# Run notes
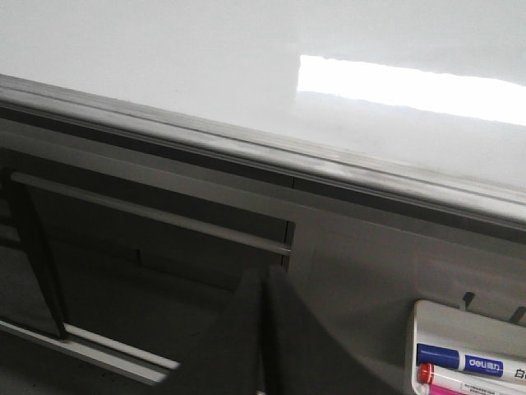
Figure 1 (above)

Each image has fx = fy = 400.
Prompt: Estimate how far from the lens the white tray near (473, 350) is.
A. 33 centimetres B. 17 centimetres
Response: A

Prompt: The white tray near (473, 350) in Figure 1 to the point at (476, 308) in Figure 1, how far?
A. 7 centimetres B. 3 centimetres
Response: B

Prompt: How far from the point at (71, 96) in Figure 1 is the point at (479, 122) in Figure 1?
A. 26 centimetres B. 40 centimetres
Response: A

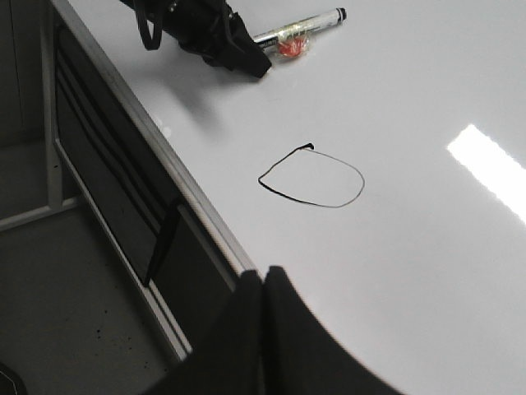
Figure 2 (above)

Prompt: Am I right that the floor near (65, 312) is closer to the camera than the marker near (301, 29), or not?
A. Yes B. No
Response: B

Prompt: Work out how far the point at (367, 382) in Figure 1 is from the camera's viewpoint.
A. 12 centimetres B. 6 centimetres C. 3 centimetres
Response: B

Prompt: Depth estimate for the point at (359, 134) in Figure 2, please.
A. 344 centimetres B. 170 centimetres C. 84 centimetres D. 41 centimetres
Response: D

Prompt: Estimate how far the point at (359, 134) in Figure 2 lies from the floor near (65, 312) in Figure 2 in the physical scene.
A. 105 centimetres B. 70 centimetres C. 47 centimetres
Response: A

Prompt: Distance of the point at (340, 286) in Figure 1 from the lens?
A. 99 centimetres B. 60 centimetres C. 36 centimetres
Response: C

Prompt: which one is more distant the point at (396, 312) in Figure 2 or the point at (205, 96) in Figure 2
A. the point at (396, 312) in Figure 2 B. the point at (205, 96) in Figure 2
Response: B

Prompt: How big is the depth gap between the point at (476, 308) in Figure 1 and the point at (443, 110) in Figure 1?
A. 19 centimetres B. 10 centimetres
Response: B

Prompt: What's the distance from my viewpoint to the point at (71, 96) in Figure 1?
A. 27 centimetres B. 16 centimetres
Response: A

